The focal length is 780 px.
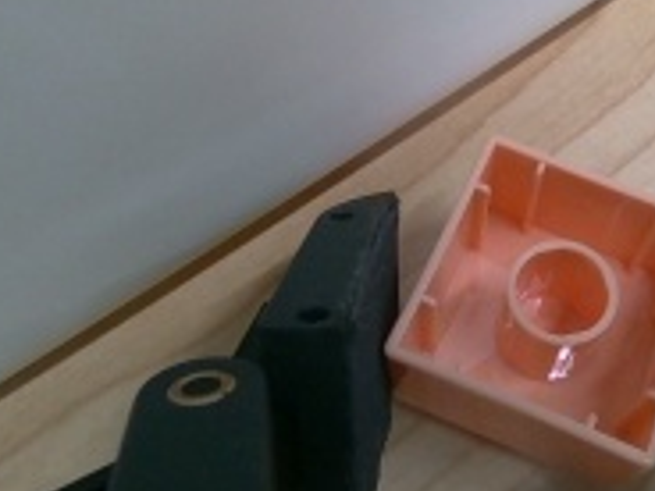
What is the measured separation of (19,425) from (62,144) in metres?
0.053

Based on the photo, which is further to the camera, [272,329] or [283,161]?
[283,161]

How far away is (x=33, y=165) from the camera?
75 mm

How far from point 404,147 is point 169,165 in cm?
4.8

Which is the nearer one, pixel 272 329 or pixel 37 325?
pixel 272 329

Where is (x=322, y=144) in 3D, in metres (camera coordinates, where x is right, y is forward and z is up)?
(0.000, 0.102, 0.013)

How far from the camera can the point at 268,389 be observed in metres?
0.072

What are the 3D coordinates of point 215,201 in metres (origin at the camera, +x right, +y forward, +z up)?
(-0.013, 0.098, 0.005)

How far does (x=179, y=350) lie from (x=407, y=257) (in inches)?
1.42

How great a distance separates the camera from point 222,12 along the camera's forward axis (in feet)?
0.238

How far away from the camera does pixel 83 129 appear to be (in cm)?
7.5

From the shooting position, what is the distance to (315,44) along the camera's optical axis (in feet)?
0.277

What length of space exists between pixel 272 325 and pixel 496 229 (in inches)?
1.41

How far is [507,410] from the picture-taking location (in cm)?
7.6

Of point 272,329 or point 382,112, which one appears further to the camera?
point 382,112

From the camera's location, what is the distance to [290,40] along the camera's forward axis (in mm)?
81

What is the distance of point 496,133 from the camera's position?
12.4 cm

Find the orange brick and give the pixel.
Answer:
(549, 321)
